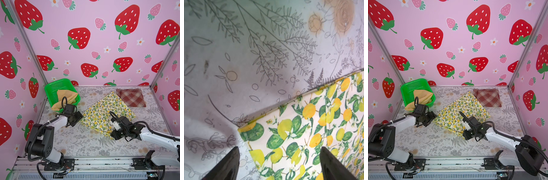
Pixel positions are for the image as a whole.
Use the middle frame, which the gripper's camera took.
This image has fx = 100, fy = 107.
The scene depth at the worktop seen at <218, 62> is 8 cm.
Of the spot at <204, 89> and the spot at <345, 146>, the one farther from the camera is the spot at <345, 146>.
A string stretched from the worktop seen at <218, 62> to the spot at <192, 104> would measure 4 cm.
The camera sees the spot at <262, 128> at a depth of 11 cm.
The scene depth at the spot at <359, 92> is 19 cm.
